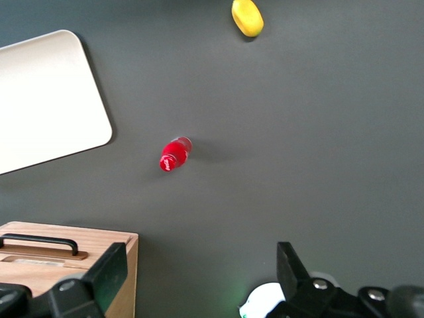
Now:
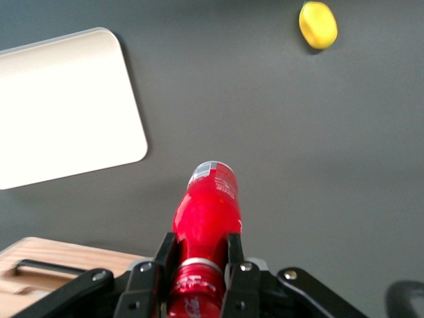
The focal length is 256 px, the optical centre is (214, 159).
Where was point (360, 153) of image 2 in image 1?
[297, 124]
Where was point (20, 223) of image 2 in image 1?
[4, 209]
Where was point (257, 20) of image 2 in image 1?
[197, 15]
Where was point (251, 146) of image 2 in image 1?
[203, 125]
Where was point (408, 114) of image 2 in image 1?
[334, 88]
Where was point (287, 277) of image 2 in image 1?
on the gripper
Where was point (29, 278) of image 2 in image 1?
[12, 249]
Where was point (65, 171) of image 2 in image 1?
[42, 158]
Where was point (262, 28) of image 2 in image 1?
[202, 22]
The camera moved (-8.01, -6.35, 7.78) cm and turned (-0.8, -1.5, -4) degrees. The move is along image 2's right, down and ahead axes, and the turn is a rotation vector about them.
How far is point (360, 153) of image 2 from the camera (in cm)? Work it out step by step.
Match in image 1: (297, 124)
Lens distortion: small
Corrected for the turn = (297, 124) rotated by (0.8, 1.5, 4) degrees = (307, 126)
Parallax in x = 307 - 360 = -53 px
Pixels from centre = 307 - 214 = 93 px
Depth = (focal length * move right - pixels from centre * move ahead) / parallax = (256 * (-8.01) - 93 * 7.78) / (-53) = (-2050.56 - 723.54) / (-53) = -2774.1 / (-53) = 52.3 cm
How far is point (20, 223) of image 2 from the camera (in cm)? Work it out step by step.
Match in image 1: (4, 209)
Lens distortion: small
Corrected for the turn = (4, 209) rotated by (0.8, 1.5, 4) degrees = (13, 190)
Parallax in y = 190 - 223 = -33 px
Pixels from centre = 190 - 159 = 31 px
Depth = (focal length * move down - pixels from centre * move ahead) / parallax = (256 * (-6.35) - 31 * 7.78) / (-33) = (-1625.6 - 241.18) / (-33) = -1866.78 / (-33) = 56.6 cm
